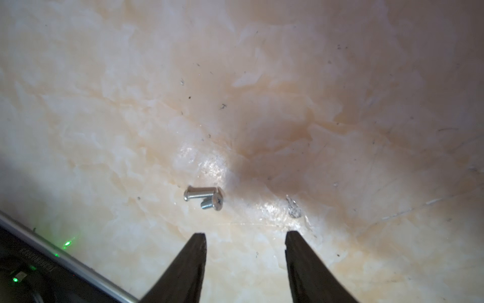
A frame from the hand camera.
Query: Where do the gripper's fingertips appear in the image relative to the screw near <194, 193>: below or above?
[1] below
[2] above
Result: 1
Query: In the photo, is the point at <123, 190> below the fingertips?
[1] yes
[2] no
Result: 2
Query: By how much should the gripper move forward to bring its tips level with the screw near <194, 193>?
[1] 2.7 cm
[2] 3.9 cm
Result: 2
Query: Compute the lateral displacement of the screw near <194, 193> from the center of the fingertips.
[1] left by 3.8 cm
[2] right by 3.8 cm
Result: 1
